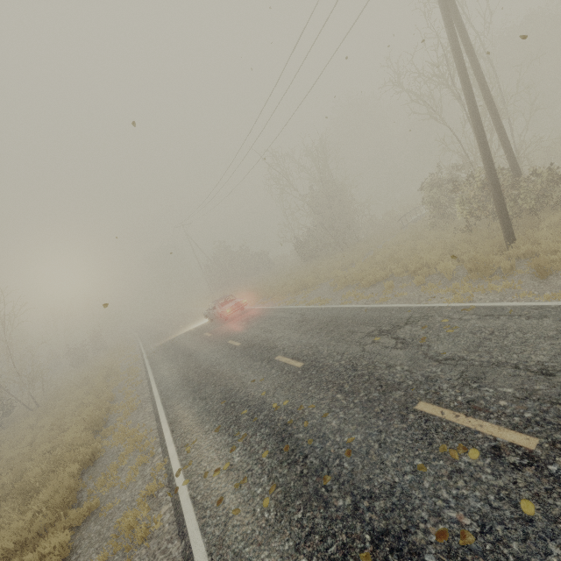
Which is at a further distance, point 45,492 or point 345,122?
point 345,122

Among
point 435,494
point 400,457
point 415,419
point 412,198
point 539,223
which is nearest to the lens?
point 435,494

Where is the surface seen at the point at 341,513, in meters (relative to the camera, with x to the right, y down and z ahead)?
(0.75, 2.87, 3.46)

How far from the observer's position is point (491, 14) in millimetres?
14570

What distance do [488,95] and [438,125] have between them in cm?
3381

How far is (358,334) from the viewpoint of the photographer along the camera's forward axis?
788 centimetres

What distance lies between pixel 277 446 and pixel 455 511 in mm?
2918

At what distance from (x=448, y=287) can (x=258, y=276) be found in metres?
30.6

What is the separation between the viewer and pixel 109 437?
9586 millimetres

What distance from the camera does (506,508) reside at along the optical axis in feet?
9.02

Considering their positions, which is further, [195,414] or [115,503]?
[195,414]

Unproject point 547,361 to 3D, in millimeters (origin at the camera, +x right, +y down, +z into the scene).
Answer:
(3974, 1207, 4176)

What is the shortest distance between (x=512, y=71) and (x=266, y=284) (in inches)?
1256

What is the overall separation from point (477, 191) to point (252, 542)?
13.6m

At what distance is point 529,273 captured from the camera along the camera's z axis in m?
7.35

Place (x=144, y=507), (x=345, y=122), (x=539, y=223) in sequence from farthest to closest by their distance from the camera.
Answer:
(x=345, y=122)
(x=539, y=223)
(x=144, y=507)

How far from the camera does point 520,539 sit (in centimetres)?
251

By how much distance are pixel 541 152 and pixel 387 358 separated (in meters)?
25.7

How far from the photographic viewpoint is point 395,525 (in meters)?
3.06

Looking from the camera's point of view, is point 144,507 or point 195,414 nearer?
point 144,507

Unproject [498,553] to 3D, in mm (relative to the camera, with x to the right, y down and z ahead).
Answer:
(1931, 2420, 2486)

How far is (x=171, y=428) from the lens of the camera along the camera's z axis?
25.6 ft
